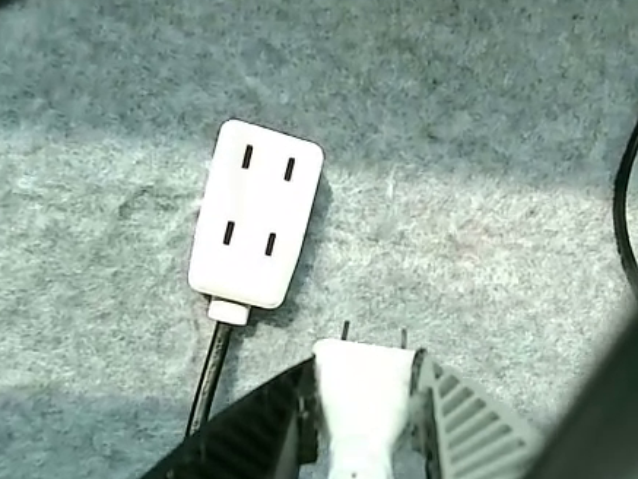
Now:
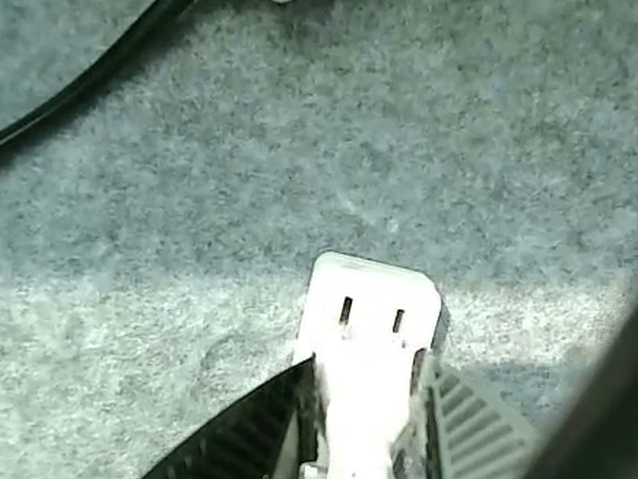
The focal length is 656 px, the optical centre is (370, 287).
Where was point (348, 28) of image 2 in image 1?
out of view
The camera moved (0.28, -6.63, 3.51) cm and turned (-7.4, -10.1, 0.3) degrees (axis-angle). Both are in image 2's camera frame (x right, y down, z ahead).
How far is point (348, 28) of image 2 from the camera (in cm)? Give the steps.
Same point in image 1: out of view, so can't triangulate
Depth ≈ 14.9 cm
